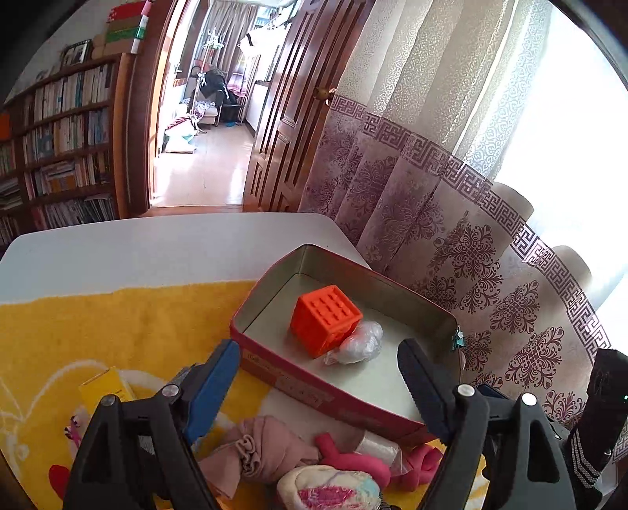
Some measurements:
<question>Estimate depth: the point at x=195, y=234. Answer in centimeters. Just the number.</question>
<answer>36.6</answer>
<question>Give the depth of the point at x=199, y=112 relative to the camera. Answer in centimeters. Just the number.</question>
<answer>279.6</answer>
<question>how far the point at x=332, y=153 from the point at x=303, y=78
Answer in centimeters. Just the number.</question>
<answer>58.4</answer>
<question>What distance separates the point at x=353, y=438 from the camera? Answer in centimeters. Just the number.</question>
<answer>19.0</answer>
